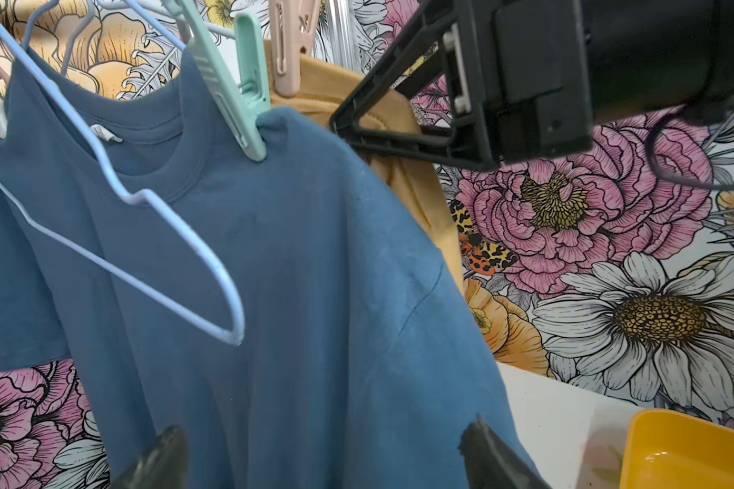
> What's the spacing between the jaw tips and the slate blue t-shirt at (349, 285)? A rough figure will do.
6 cm
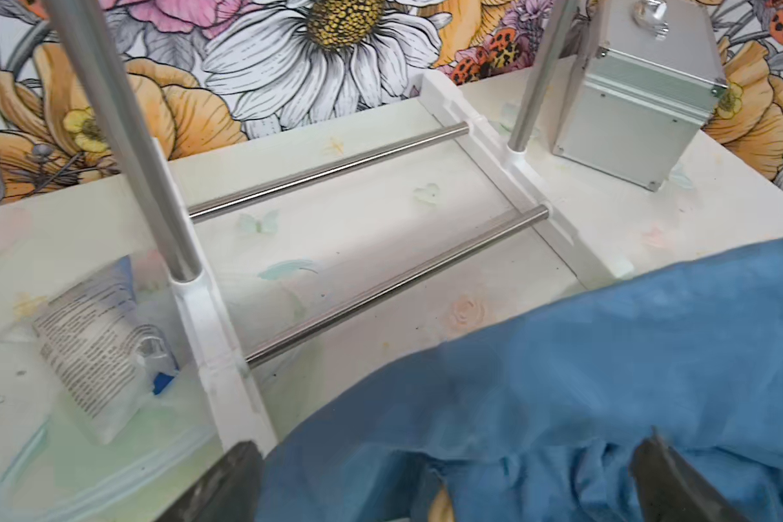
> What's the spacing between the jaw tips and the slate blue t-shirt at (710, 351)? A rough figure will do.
16 cm
